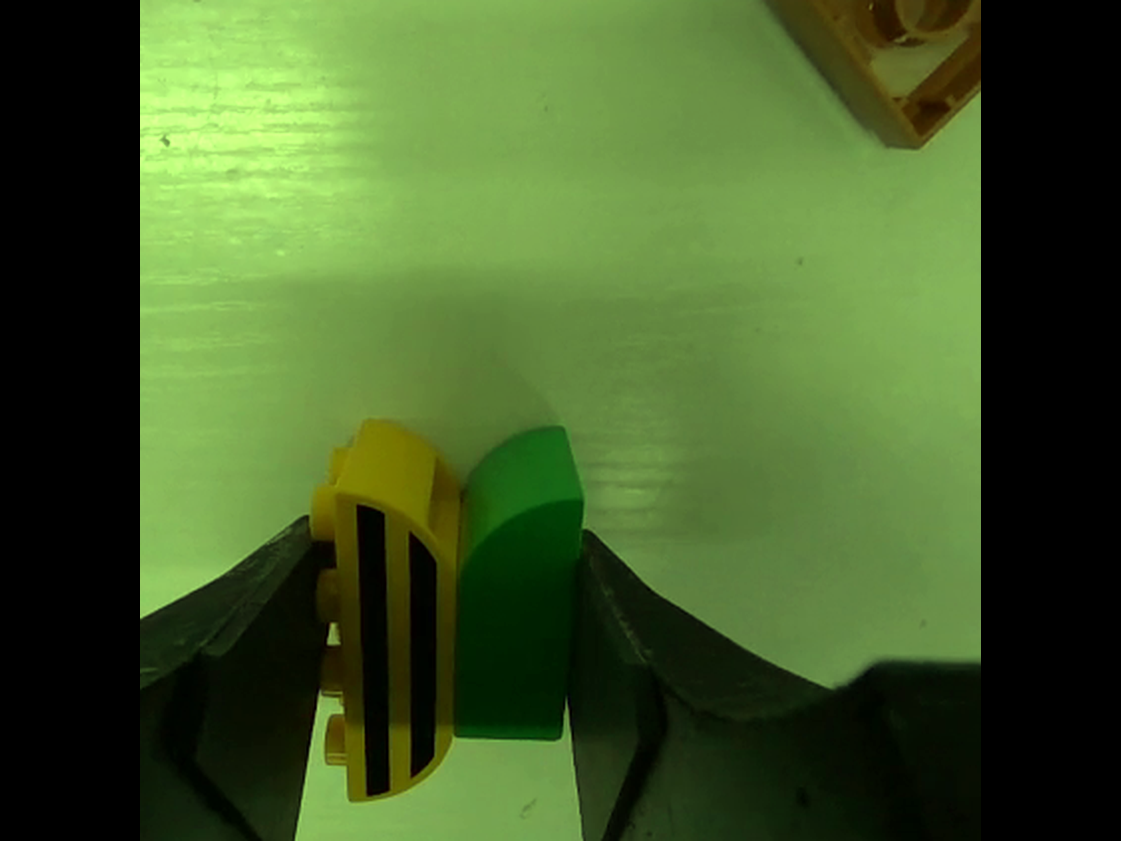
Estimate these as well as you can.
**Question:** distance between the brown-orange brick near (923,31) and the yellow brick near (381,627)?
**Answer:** ~12.6 cm.

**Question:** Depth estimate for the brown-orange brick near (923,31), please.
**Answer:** ~11.8 cm.

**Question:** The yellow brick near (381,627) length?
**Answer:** ~6.7 cm.

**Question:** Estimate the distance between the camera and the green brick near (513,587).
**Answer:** ~12.5 cm.

